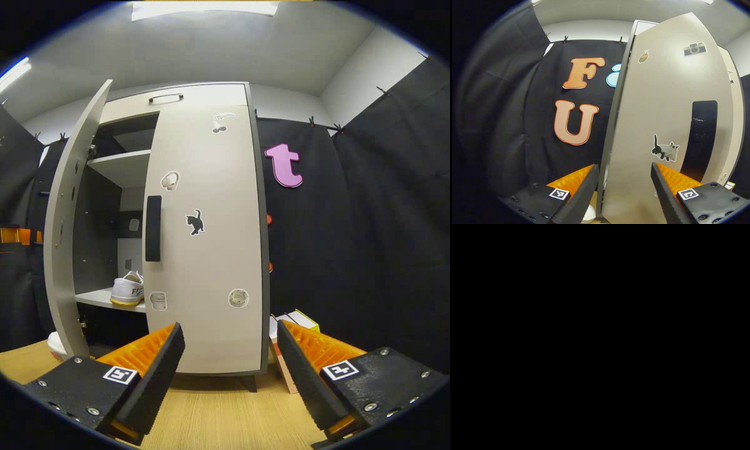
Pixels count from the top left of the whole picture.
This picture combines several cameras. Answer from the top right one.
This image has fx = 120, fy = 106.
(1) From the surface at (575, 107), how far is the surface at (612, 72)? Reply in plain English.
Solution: Looks like 37.8 cm.
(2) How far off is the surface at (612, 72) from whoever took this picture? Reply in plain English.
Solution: It's about 78.1 cm away.
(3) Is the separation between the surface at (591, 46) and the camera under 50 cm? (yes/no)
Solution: No.
